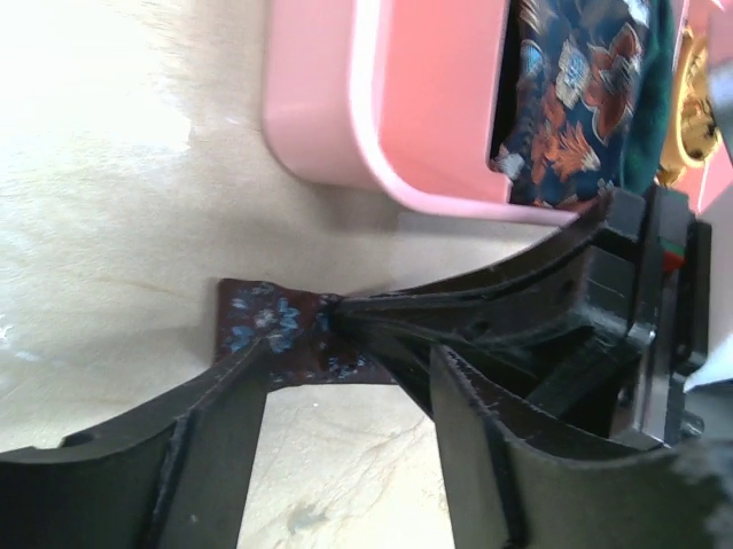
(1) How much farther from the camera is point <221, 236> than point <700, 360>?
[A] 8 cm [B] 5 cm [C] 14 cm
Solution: [A] 8 cm
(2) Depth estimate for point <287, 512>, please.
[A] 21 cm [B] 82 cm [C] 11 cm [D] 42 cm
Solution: [A] 21 cm
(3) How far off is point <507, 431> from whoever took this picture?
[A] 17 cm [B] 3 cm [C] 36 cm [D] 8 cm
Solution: [D] 8 cm
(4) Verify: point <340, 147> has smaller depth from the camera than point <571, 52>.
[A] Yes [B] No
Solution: [A] Yes
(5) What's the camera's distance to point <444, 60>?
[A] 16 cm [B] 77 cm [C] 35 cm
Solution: [A] 16 cm
